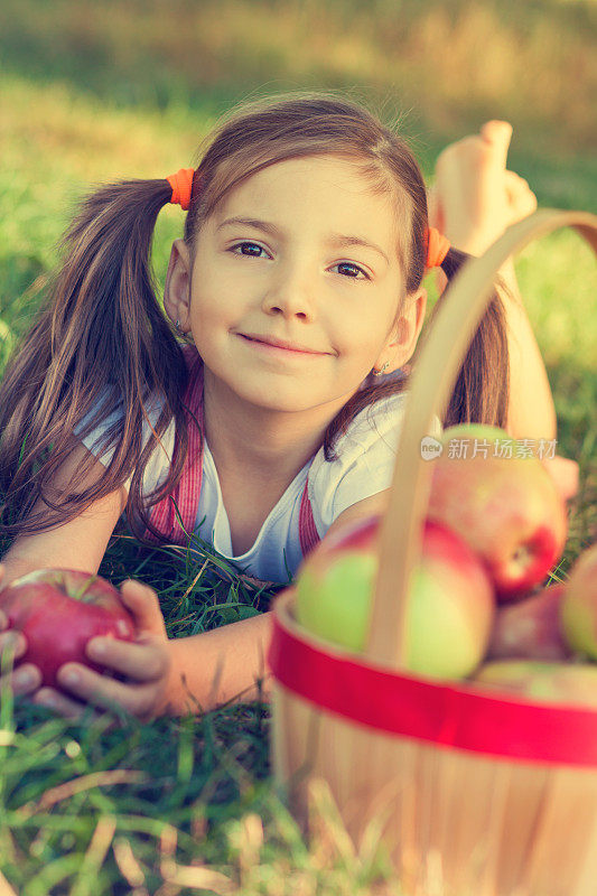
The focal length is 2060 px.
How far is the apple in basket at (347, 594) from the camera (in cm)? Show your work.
Edge pixels: (293, 602), (494, 602)
Actual size ≈ 6.7 cm
Size in pixels = 494 - 293 = 201 px
Depth = focal length · actual size / size in pixels = 2060 · 6.7 / 201 = 68.7 cm
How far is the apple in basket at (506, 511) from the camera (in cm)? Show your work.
Edge pixels: (501, 429), (502, 600)
Actual size ≈ 6.0 cm
Size in pixels = √((502 - 501)² + (600 - 429)²) = 171 px
Depth = focal length · actual size / size in pixels = 2060 · 6.0 / 171 = 72.3 cm
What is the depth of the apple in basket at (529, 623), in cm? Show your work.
Edge pixels: (487, 655), (571, 655)
Actual size ≈ 2.9 cm
Size in pixels = 571 - 487 = 84 px
Depth = focal length · actual size / size in pixels = 2060 · 2.9 / 84 = 71.1 cm
